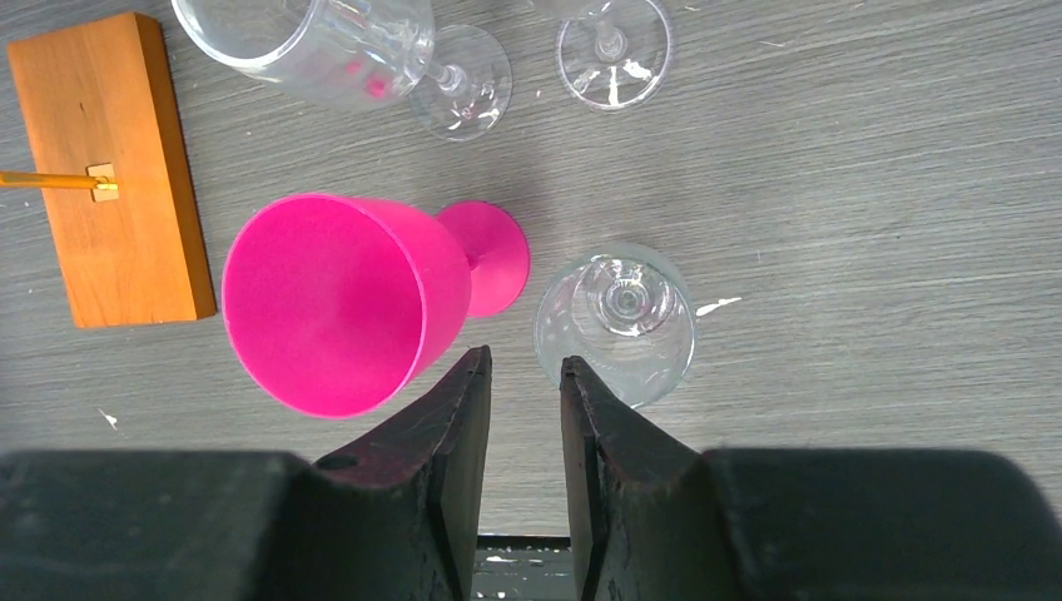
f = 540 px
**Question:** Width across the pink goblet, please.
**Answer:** 7.7 cm

